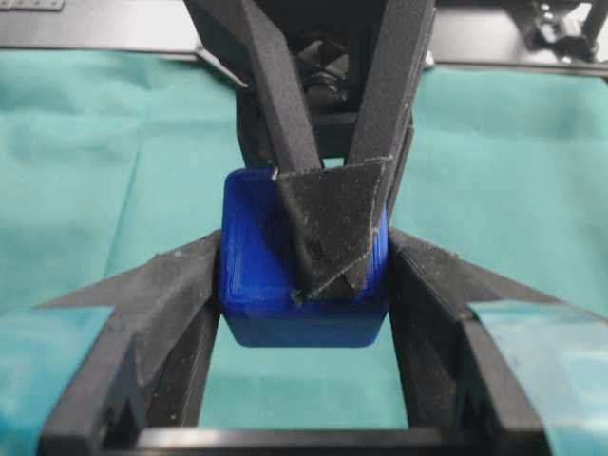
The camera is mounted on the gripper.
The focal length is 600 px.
Input: For this image, is the spot at pixel (292, 383) less than 21 centimeters away from the camera?
Output: no
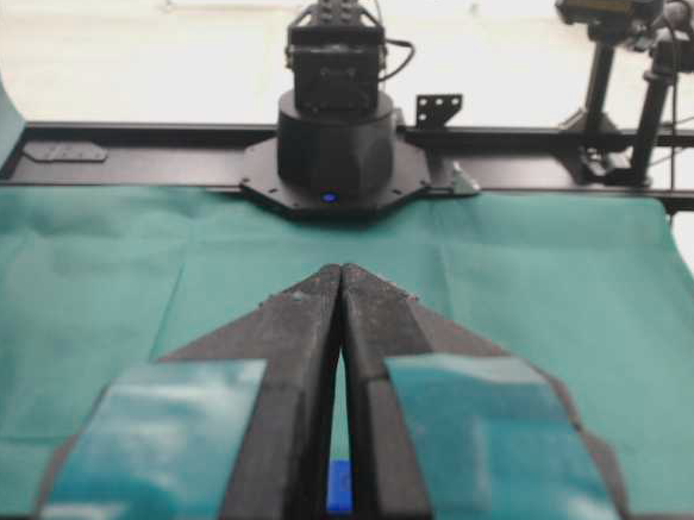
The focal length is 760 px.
Input: For this image, is the spot at pixel (485, 96) less than 170 centimeters away from the camera?
Output: no
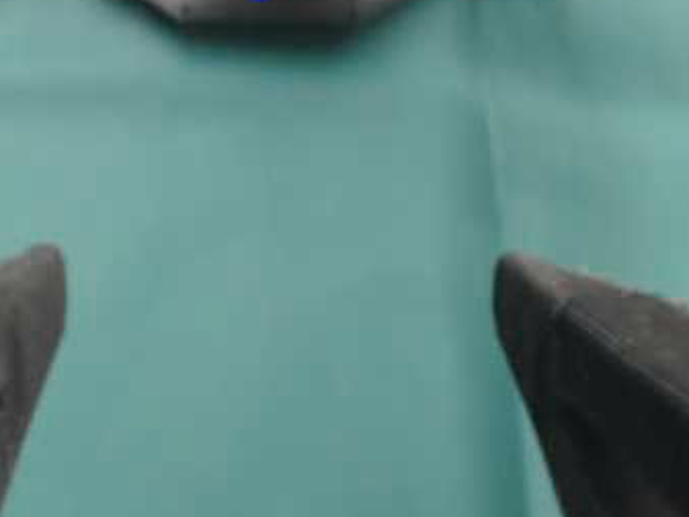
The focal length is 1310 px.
Input: For this image, is the spot at pixel (361, 362) less than 20 centimeters away from the camera?
Output: no
